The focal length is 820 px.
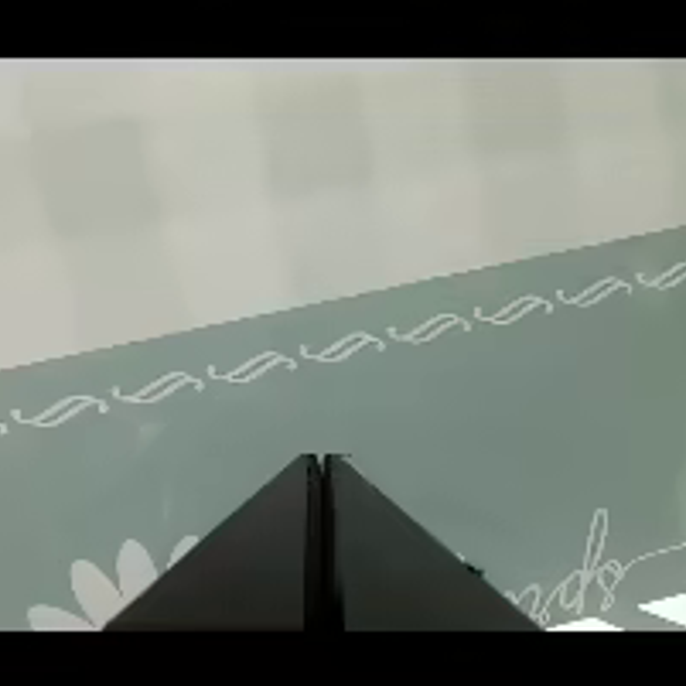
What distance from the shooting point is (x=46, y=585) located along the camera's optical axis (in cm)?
29.4

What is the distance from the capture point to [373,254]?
30.5cm

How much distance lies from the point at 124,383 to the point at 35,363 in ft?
0.102

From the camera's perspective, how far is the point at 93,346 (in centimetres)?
28.9

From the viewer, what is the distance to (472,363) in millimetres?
319

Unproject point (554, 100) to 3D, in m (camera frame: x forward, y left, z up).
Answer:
(0.313, -0.080, 0.092)

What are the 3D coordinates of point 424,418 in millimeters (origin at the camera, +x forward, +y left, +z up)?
(317, -32, -29)

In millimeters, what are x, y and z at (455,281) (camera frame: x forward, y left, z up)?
(314, -43, 23)

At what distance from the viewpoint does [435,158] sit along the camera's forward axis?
0.306 m

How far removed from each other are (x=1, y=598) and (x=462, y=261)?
20.9cm

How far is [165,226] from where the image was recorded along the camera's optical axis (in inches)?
11.38

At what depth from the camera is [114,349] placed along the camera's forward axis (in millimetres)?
291

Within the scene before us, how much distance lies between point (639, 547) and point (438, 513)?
9.0cm

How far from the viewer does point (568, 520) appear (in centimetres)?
33.4

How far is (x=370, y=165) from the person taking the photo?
0.301 m

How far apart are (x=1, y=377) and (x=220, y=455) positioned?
81 millimetres

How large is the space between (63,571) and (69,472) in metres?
0.037

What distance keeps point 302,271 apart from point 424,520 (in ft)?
0.358
